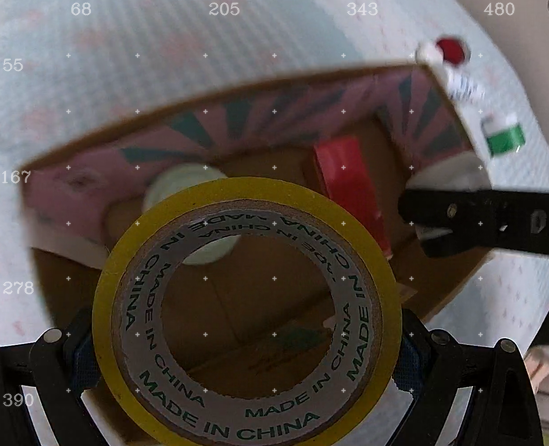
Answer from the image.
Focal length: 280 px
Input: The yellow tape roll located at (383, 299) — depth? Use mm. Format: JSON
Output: {"estimate_mm": 80}
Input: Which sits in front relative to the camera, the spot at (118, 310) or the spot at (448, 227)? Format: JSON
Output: {"estimate": "spot at (118, 310)"}
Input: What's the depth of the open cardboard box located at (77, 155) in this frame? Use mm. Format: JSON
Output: {"estimate_mm": 118}
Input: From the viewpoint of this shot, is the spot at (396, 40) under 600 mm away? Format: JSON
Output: {"estimate": true}
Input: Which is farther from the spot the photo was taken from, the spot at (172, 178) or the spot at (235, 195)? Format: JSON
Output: {"estimate": "spot at (172, 178)"}
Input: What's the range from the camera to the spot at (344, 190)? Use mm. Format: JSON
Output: {"estimate_mm": 208}
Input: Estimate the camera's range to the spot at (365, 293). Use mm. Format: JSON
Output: {"estimate_mm": 84}
